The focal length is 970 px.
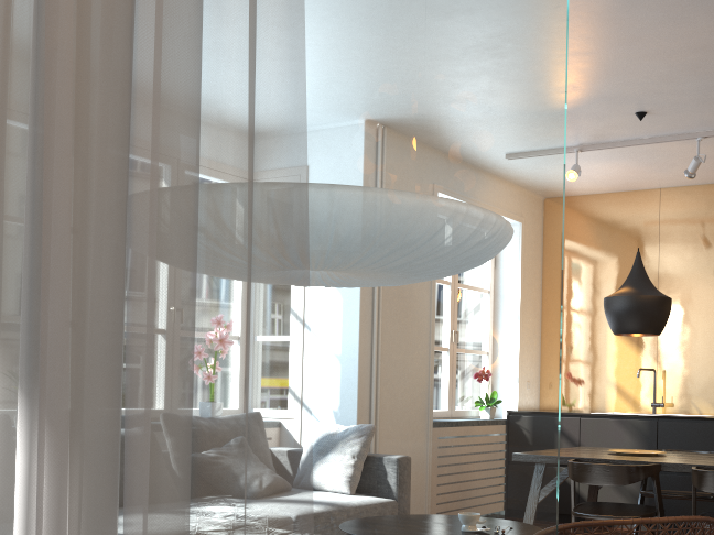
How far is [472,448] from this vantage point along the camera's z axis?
1883 millimetres

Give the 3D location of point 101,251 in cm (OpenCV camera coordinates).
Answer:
(-22, -1, 88)

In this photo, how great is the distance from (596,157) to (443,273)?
5.56 metres

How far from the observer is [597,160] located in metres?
7.29

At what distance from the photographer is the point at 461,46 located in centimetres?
201

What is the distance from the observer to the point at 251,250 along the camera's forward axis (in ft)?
3.59

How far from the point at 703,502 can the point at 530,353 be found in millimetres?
5793

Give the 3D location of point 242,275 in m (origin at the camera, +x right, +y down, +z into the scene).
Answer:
(-0.12, 0.01, 1.07)

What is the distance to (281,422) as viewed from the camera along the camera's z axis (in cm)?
113

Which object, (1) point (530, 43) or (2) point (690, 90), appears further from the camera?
(2) point (690, 90)

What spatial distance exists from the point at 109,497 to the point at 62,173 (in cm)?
29

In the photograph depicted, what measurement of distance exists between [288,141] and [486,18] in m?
0.96

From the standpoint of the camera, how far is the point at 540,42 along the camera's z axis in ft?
6.26

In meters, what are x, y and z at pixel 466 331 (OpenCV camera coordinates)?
(0.22, 0.13, 1.92)

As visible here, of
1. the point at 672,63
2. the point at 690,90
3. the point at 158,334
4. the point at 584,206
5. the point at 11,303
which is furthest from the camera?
the point at 584,206

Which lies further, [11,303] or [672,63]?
[672,63]

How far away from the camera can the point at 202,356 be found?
41.6 inches

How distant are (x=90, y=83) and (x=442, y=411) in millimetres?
1205

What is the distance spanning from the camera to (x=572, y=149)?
22.7 feet

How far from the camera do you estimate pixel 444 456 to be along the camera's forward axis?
1.92 metres

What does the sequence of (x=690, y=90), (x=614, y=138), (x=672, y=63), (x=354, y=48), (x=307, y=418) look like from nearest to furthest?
(x=307, y=418) → (x=354, y=48) → (x=672, y=63) → (x=690, y=90) → (x=614, y=138)

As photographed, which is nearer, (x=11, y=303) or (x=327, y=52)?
(x=11, y=303)

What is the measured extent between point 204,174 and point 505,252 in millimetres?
930
